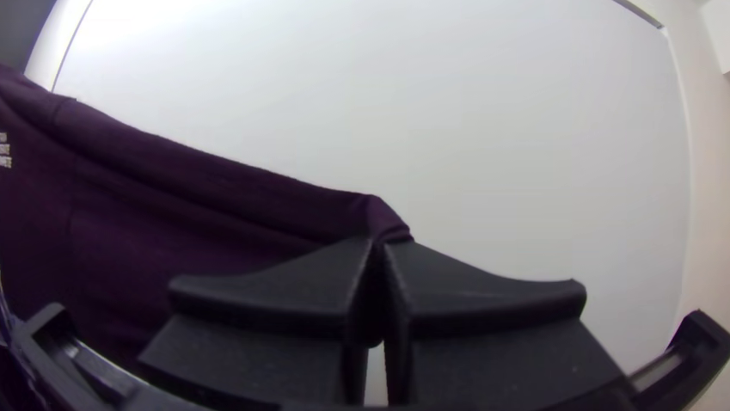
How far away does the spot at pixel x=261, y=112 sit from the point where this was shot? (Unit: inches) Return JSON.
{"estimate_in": 17.2}

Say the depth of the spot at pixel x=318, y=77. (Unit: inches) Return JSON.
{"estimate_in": 17.4}

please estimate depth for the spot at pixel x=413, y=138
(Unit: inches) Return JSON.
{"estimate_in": 17.2}

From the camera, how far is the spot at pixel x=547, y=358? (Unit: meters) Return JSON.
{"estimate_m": 0.033}

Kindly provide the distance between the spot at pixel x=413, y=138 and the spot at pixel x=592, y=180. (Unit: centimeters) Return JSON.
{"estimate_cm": 36.0}

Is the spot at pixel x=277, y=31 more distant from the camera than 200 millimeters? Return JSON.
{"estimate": true}

